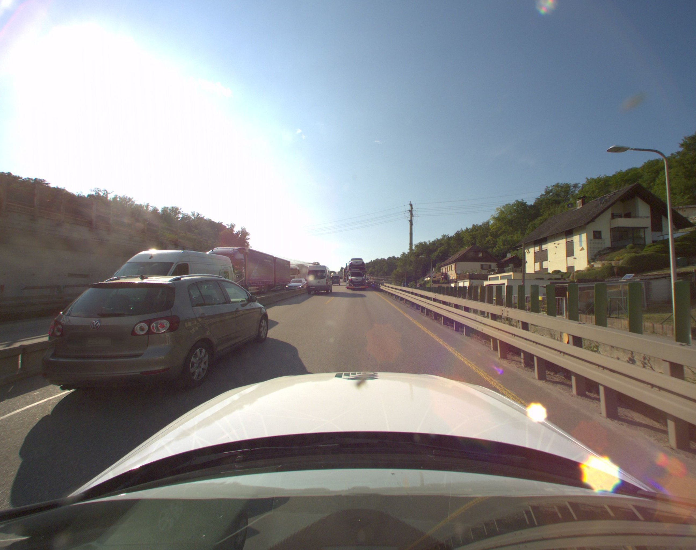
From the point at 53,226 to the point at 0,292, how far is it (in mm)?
3884

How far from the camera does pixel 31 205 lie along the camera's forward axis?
40.1 ft

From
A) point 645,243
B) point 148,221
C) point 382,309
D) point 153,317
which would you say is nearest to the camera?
point 153,317

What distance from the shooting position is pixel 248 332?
526 cm

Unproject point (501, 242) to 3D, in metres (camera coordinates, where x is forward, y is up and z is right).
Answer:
(76.97, 9.11, 43.85)

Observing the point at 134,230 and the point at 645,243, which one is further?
the point at 645,243

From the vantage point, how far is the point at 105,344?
8.48 feet

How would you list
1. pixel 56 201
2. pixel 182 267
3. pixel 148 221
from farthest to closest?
pixel 148 221 > pixel 56 201 > pixel 182 267

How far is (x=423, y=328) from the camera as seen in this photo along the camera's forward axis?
24.3 ft

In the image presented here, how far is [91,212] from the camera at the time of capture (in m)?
15.1

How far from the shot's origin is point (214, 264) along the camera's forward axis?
11.1 m

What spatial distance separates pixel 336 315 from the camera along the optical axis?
10.4 m

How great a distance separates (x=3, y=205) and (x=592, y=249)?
48163 millimetres

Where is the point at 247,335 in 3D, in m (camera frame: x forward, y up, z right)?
(5.40, -1.27, -2.17)

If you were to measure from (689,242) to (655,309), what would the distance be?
19613 mm

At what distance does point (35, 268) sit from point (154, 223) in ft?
25.0

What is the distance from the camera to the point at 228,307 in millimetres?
4716

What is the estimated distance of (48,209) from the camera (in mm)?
12979

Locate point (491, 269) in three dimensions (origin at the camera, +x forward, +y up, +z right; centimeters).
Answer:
(5097, 81, 2711)

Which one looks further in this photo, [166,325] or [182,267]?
[182,267]

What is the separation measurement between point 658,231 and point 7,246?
184ft

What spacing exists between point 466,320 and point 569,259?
126ft

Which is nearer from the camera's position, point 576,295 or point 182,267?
point 576,295
